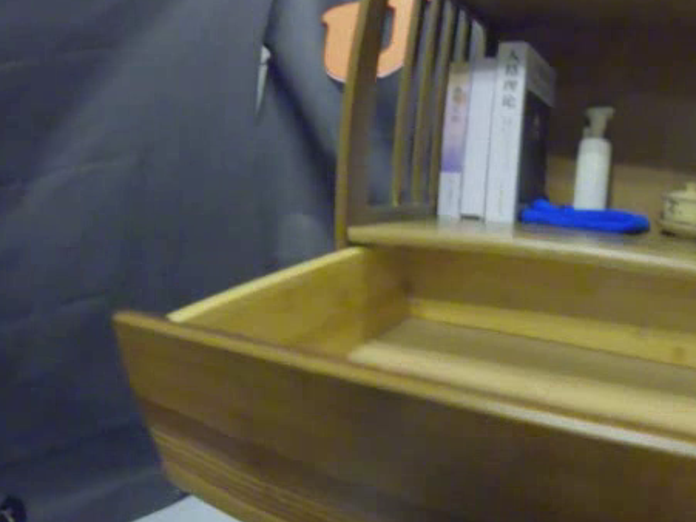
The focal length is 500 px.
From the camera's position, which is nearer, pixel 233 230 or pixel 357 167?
pixel 357 167

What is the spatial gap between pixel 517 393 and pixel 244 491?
0.752ft

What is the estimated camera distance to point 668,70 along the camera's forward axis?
569mm

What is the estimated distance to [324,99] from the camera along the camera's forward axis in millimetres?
1248

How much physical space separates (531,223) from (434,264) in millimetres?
149

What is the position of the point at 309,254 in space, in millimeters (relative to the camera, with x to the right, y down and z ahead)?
(-105, -24, 1345)

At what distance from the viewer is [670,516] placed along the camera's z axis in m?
0.10

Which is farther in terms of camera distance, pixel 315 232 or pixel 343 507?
pixel 315 232

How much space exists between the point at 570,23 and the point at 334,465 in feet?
2.49

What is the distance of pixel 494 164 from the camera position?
581 millimetres

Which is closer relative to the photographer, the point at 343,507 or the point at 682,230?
the point at 343,507

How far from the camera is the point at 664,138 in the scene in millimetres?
587

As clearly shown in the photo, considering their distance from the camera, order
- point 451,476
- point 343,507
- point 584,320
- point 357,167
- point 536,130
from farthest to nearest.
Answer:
point 536,130
point 357,167
point 584,320
point 343,507
point 451,476

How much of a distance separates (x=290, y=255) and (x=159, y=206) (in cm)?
41.0

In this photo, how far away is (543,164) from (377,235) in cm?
34.3

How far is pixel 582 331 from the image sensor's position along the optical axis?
43.6 centimetres

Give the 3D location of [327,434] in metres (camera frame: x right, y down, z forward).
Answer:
(-0.010, 0.073, 0.176)

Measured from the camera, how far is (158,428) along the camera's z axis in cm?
28.1

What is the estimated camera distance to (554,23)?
0.65 metres

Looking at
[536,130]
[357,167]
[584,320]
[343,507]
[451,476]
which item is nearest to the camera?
[451,476]

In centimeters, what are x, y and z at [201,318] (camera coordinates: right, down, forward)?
(-9.6, 3.6, 31.2)

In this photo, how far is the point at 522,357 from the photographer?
424 millimetres

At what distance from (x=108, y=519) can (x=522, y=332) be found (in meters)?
1.16
